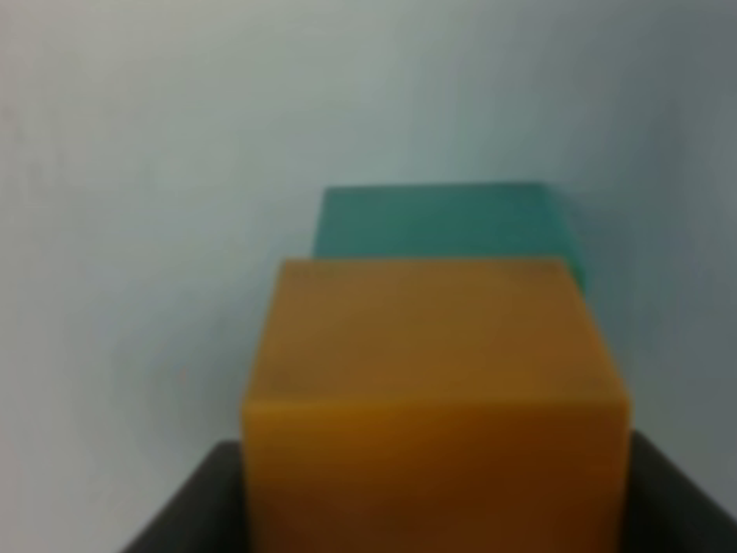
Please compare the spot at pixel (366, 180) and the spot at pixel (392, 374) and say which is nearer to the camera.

The spot at pixel (392, 374).

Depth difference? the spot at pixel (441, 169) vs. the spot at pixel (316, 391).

Roughly 2.4 inches.

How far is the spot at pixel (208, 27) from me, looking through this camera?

Roughly 6.1 inches.

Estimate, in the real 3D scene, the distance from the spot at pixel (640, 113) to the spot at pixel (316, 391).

Roughly 3.4 inches.

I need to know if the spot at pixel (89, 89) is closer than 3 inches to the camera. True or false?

False.

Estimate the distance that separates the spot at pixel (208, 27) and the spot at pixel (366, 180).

Roughly 1.4 inches.

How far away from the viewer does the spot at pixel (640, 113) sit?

Roughly 6.3 inches.

